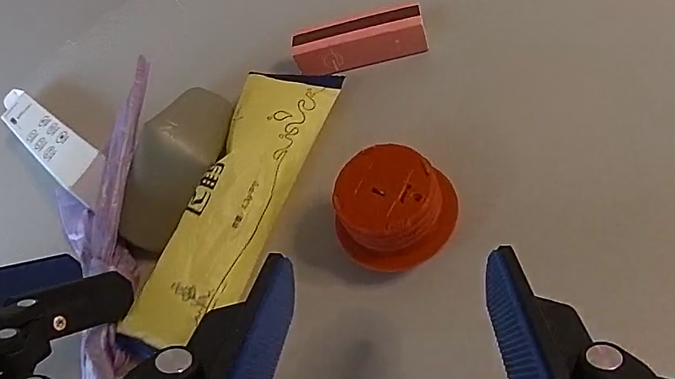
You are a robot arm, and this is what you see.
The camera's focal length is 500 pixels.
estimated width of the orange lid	4.3 cm
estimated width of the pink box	2.5 cm
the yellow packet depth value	17.1 cm
